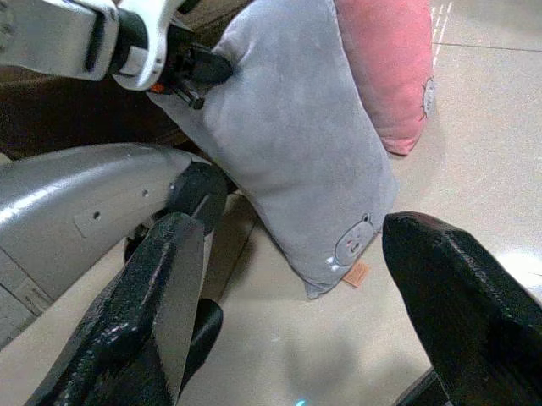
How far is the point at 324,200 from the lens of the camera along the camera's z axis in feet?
1.514

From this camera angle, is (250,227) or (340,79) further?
(250,227)

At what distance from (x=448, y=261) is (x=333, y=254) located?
1.462 ft

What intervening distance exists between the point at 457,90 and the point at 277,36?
0.515m

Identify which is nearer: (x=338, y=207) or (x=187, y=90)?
(x=187, y=90)

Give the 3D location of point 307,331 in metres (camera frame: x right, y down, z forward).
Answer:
(0.058, 0.209, 0.541)

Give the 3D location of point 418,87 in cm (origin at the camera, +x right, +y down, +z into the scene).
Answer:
(23.2, -17.5, 53.7)

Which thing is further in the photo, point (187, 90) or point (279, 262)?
point (279, 262)

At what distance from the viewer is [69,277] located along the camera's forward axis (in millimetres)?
245

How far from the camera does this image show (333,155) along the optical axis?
1.417ft

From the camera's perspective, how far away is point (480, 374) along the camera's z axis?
64 millimetres

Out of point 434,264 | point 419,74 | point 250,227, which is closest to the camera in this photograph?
point 434,264

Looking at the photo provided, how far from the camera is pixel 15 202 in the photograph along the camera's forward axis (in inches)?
8.30

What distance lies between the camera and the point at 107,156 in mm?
273

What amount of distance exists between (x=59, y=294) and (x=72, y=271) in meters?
0.017

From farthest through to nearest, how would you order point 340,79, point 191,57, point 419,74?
point 419,74 > point 340,79 > point 191,57

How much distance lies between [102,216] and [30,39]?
0.122 metres

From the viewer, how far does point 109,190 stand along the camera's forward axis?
26.1 centimetres

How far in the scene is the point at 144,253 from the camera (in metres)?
0.073

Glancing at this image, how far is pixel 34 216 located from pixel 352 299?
1.521 feet

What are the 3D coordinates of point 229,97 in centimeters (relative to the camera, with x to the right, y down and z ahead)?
(-4.1, -9.9, 33.7)

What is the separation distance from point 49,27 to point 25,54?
0.068 feet

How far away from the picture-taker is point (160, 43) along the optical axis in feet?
0.806
